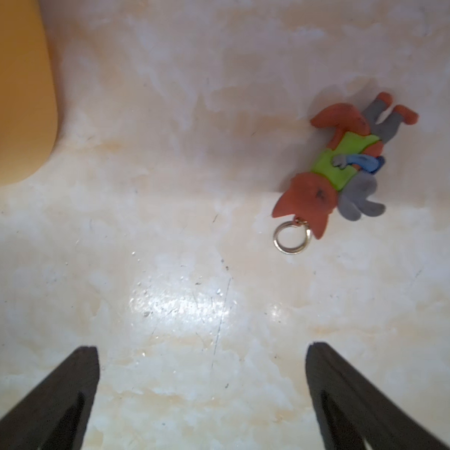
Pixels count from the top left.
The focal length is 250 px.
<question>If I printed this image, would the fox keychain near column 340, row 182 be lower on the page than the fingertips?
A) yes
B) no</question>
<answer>B) no</answer>
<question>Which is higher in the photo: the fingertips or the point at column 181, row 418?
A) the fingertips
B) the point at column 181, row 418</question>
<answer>A) the fingertips</answer>
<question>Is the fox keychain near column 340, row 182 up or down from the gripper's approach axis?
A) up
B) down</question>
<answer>A) up</answer>
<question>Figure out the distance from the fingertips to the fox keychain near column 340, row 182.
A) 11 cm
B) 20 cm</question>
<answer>A) 11 cm</answer>
